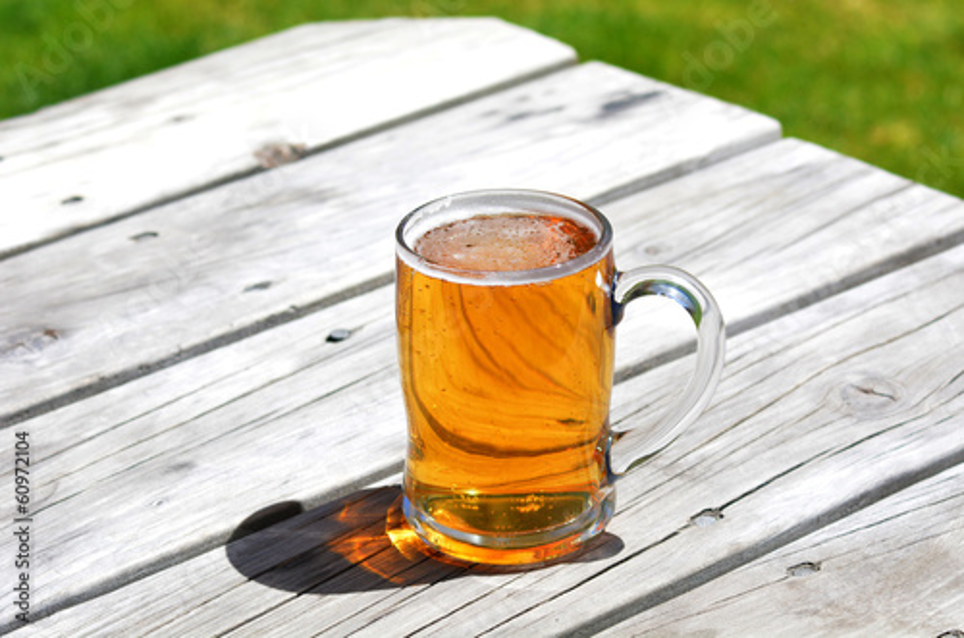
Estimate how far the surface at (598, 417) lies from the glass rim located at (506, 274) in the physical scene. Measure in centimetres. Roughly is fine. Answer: 8 cm
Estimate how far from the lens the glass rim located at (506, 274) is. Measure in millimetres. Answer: 695 mm
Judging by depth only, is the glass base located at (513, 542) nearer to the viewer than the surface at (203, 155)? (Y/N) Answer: Y
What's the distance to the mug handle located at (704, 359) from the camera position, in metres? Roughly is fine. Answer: 0.73 m
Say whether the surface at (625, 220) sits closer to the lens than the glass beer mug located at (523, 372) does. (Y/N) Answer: N
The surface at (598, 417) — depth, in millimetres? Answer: 741 mm
